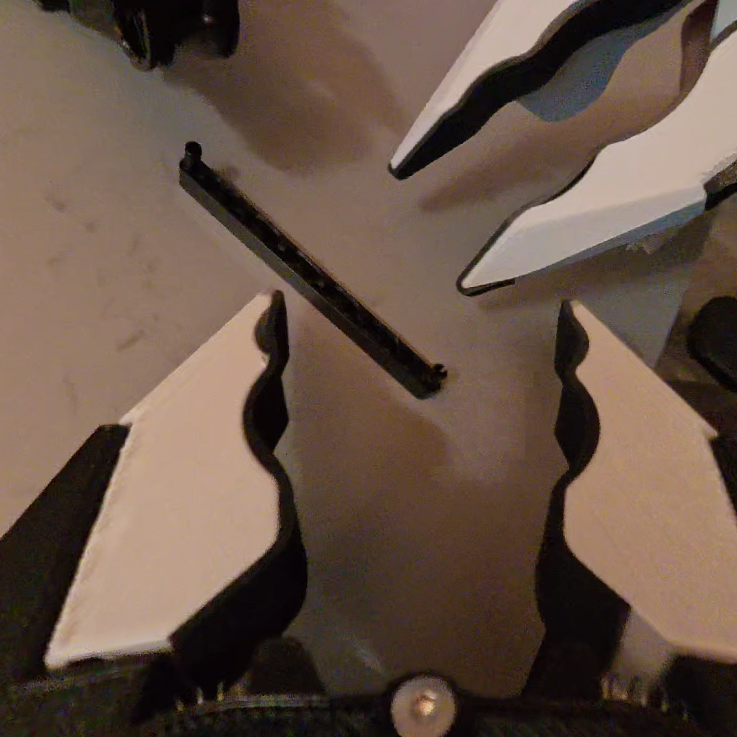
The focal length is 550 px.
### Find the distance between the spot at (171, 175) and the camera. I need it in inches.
7

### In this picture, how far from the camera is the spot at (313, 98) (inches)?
8

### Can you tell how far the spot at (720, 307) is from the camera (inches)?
15

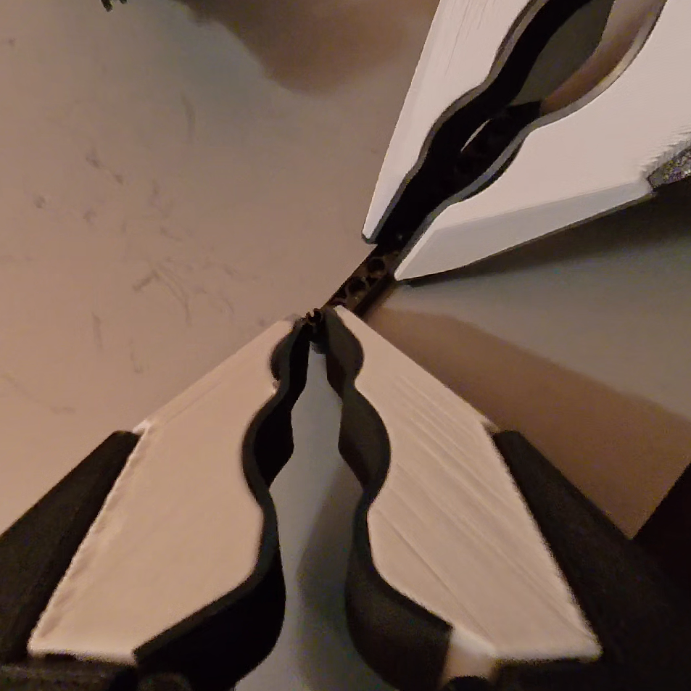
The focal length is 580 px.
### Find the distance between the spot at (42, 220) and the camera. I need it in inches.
7

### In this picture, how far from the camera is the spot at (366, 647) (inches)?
3

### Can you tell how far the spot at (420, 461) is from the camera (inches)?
4

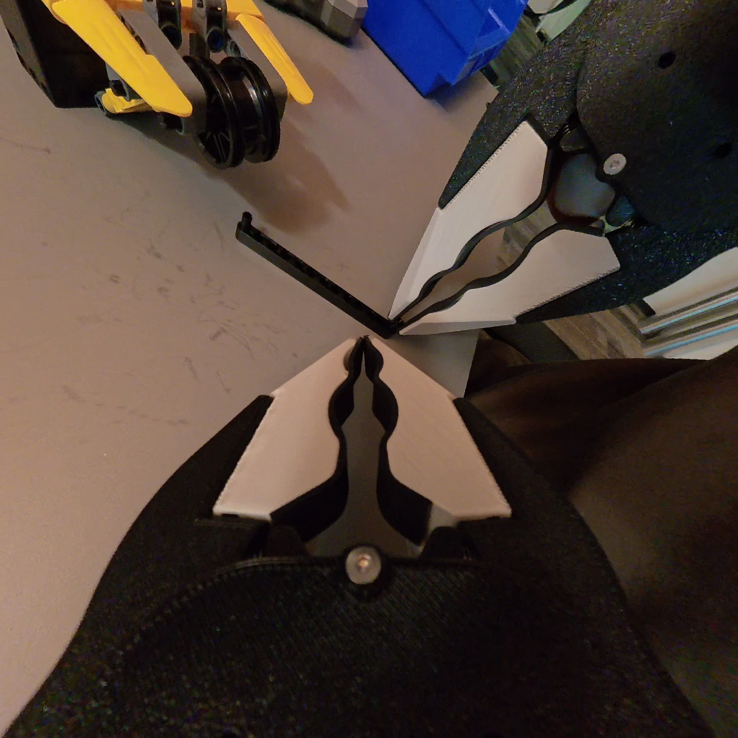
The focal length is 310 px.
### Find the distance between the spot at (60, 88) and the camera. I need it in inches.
5

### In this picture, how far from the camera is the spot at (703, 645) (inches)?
4

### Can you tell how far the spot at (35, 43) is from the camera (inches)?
5

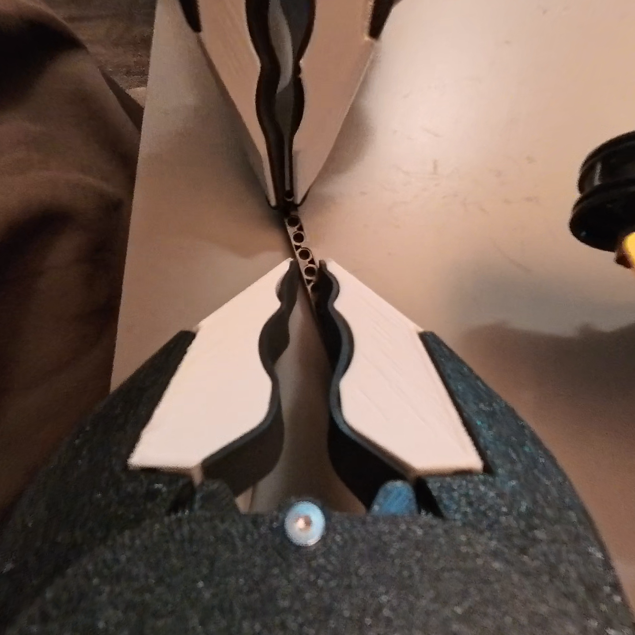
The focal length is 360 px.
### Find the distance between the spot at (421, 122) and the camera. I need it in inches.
7

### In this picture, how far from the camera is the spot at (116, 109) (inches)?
8

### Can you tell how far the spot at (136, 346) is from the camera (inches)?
6

